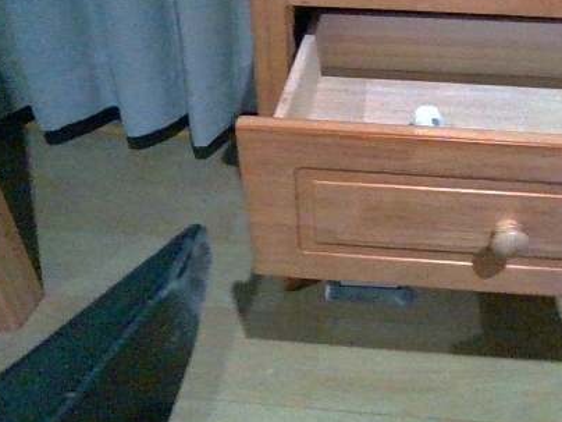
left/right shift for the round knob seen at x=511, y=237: right by 9 centimeters
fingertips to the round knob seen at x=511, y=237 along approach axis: 22 centimeters
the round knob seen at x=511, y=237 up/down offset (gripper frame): down by 18 centimeters
